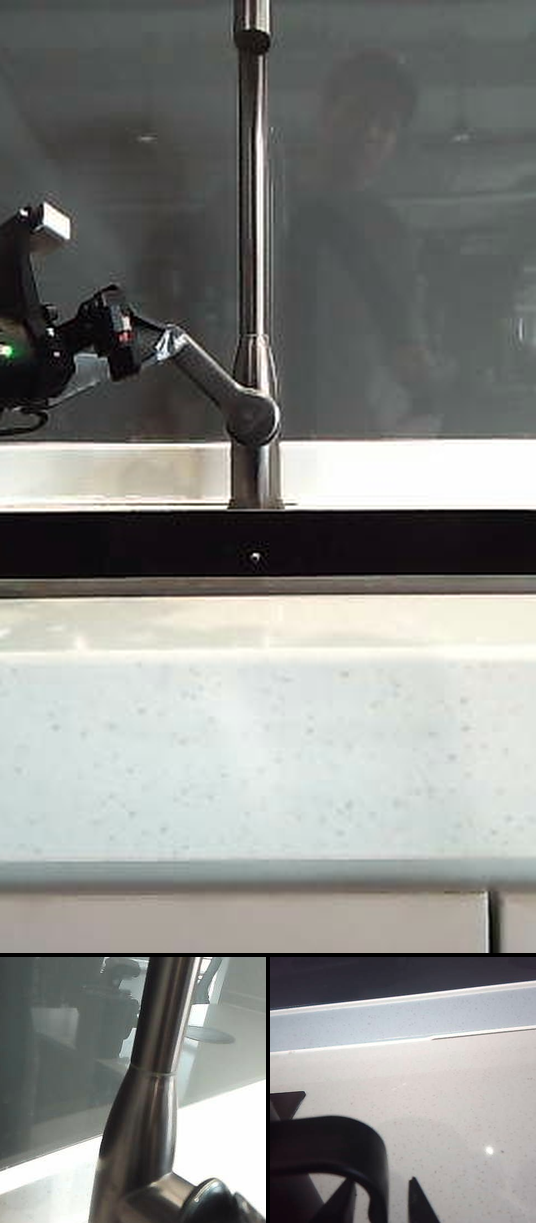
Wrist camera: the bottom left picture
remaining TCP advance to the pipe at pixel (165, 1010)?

About 9.1 cm along the axis.

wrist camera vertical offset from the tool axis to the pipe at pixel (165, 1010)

About 1.8 cm up.

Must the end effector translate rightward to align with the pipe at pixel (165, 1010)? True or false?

True

